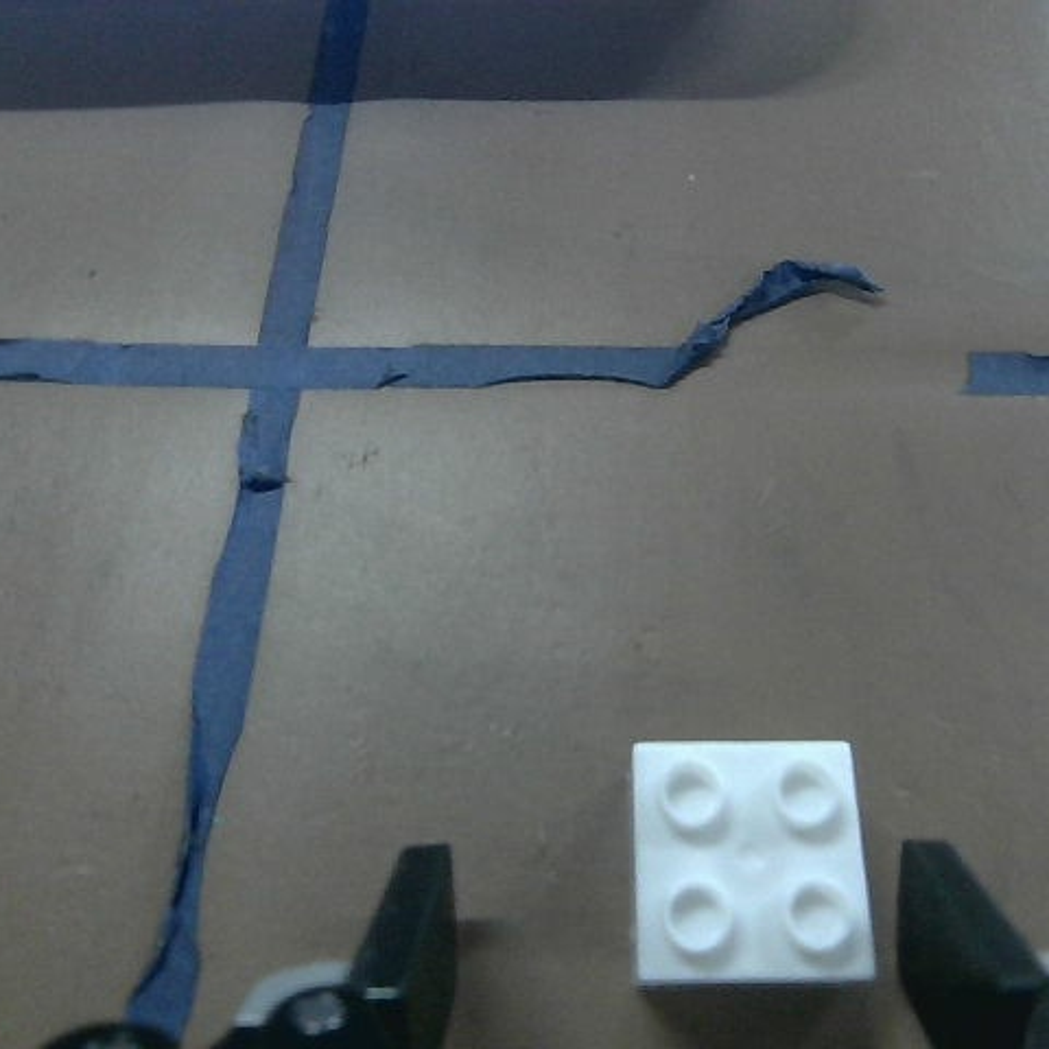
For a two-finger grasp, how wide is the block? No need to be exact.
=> roughly 3 cm
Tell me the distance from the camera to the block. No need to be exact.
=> roughly 14 cm
